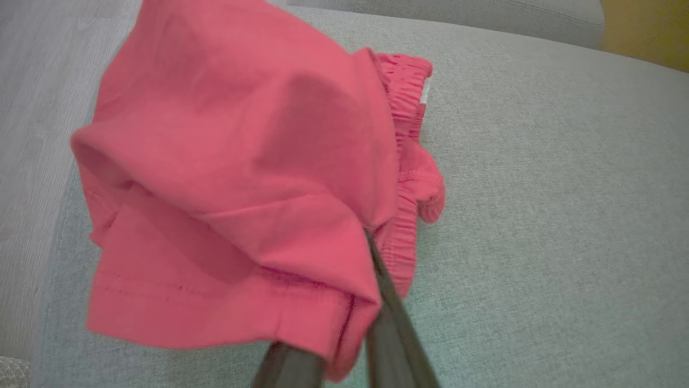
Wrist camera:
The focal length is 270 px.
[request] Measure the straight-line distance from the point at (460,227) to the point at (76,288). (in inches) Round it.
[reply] 11 inches
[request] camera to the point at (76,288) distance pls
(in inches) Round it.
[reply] 6 inches
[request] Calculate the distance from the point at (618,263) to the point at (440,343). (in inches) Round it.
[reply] 8 inches
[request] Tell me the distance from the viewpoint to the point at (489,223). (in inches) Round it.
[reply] 9 inches
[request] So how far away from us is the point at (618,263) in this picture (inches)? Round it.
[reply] 10 inches
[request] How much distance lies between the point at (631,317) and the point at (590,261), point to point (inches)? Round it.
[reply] 2 inches
